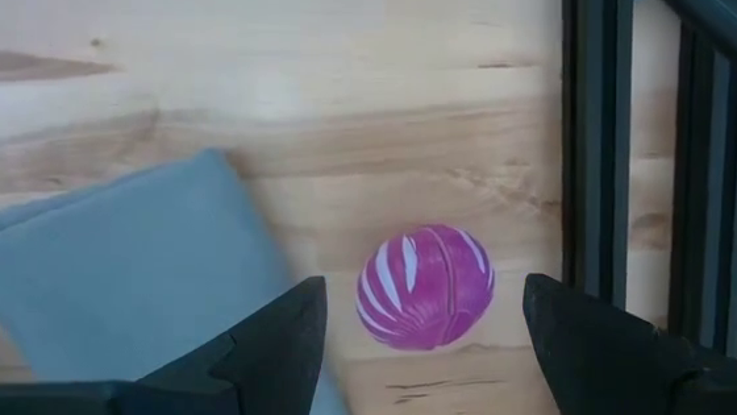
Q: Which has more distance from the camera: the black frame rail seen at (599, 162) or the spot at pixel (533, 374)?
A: Of the spot at pixel (533, 374) and the black frame rail seen at (599, 162), the camera is farther from the spot at pixel (533, 374).
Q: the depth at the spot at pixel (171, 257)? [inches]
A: The spot at pixel (171, 257) lies at roughly 6.6 inches from the camera.
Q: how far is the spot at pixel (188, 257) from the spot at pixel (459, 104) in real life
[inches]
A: From the spot at pixel (459, 104) to the spot at pixel (188, 257) it is 5.1 inches.
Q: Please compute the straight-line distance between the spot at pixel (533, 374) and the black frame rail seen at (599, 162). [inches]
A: A string stretched from the spot at pixel (533, 374) to the black frame rail seen at (599, 162) would measure 4.1 inches.
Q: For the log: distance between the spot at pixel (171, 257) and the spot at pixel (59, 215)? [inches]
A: A string stretched from the spot at pixel (171, 257) to the spot at pixel (59, 215) would measure 1.7 inches.
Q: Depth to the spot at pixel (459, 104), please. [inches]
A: The photo places the spot at pixel (459, 104) at a depth of 7.4 inches.
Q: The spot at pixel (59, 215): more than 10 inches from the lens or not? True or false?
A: false
